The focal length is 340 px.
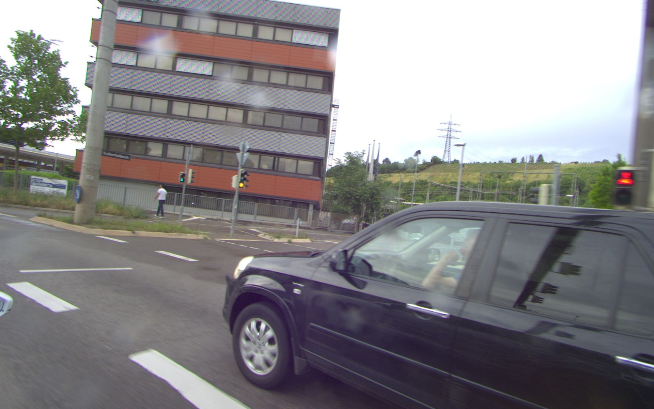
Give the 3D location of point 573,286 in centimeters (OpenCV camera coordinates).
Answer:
(127, 36, 174)

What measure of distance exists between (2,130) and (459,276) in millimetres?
22362

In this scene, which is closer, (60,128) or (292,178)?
(60,128)

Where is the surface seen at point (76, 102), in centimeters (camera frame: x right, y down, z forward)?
(-1390, -591, 1856)

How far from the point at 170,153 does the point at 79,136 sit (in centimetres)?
1327

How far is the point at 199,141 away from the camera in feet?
103

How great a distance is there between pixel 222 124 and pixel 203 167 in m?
4.25

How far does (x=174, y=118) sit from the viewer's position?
103 feet

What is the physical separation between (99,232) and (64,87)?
44.9ft

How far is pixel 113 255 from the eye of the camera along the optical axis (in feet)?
25.4

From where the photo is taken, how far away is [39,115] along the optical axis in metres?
17.5

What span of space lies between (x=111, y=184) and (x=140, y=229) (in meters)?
23.8

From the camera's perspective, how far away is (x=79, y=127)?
63.0 ft

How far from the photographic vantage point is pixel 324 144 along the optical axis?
31.7 meters

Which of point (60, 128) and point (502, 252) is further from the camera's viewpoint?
point (60, 128)

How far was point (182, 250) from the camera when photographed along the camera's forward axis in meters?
9.58

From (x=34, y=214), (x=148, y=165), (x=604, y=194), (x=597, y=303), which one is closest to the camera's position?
(x=597, y=303)

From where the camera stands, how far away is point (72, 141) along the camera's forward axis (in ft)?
62.4

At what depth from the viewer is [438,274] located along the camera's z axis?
3506mm

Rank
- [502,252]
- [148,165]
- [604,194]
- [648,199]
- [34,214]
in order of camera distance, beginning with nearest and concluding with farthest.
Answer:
[502,252]
[648,199]
[34,214]
[604,194]
[148,165]

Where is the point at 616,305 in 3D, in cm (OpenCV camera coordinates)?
(236, 72, 275)

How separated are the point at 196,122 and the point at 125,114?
6.62 meters
